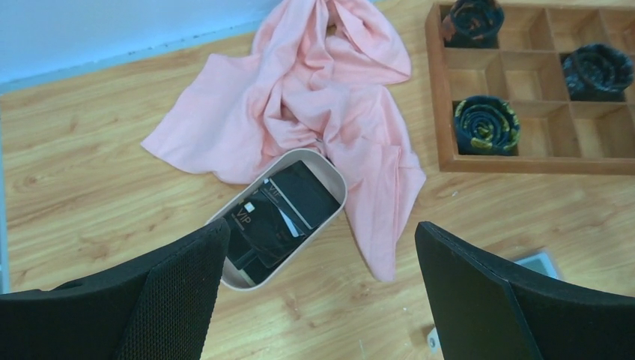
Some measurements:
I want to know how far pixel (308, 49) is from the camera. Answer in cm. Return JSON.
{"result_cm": 45.8}
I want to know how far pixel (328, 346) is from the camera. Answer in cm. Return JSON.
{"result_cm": 38.5}
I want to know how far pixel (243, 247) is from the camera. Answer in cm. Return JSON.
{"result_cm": 38.9}
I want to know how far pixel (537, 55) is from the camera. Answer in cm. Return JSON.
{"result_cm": 47.0}
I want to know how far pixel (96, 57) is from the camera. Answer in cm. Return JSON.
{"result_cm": 49.2}
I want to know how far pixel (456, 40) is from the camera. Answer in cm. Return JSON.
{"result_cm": 45.4}
